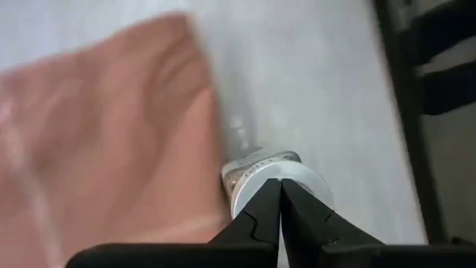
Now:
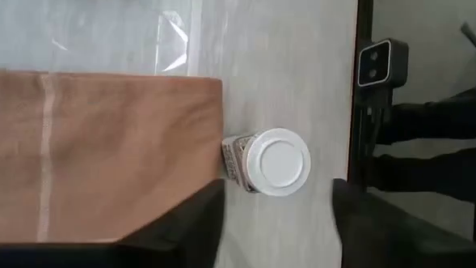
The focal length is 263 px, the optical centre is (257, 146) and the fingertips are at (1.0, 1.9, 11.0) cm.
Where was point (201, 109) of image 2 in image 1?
[173, 56]
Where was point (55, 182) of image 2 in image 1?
[49, 199]
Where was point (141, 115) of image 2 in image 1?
[108, 91]
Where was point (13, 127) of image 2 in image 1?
out of view
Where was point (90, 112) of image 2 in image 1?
[50, 108]
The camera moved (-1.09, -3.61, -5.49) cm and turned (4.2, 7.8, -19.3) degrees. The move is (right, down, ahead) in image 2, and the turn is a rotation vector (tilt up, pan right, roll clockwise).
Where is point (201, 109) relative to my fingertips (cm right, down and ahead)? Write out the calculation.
In image 1: (173, 56)
Lens distortion: small
With the camera's turn undone = (173, 56) rotated by (-4.2, -7.8, 19.3) degrees = (168, 44)
Disparity in y = 44 − 109 = -65 px
Pixels from centre = 44 − 146 = -102 px
Depth = (focal length × move down − pixels from centre × move ahead) ÷ disparity = (263 × (-3.61) − (-102) × (-5.49)) ÷ (-65) = (-949.43 − 559.98) ÷ (-65) = -1509.41 ÷ (-65) = 23.2 cm
Right of the camera = (x − centre x) × depth ÷ focal length = (201 − 257) × 23.2 ÷ 263 = -4.9 cm
Down from the camera = (y − centre y) × depth ÷ focal length = (109 − 146) × 23.2 ÷ 263 = -3.3 cm
From the fingertips = (right, down, depth) − fingertips = (-4.9, -3.3, 23.2) − (1.0, 1.9, 11.0) = (-5.9, -5.2, 12.2) cm
Would the fingertips close on that exact spot? no
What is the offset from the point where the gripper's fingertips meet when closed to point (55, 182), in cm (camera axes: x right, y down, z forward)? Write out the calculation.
In image 1: (49, 199)
Lens distortion: small
With the camera's turn undone = (49, 199) rotated by (-4.2, -7.8, 19.3) degrees = (-29, 138)
Disparity in x = -29 − 55 = -84 px
Pixels from centre = -29 − 257 = -286 px
Depth = (focal length × move right − pixels from centre × move ahead) ÷ disparity = (263 × (-1.09) − (-286) × (-5.49)) ÷ (-84) = (-286.67 − 1570.14) ÷ (-84) = -1856.81 ÷ (-84) = 22.1 cm
Right of the camera ≈ -17.2 cm
Down from the camera ≈ 3.1 cm
From the fingertips = (right, down, depth) − fingertips = (-17.2, 3.1, 22.1) − (1.0, 1.9, 11.0) = (-18.2, 1.2, 11.1) cm
Would the fingertips close on that exact spot? no
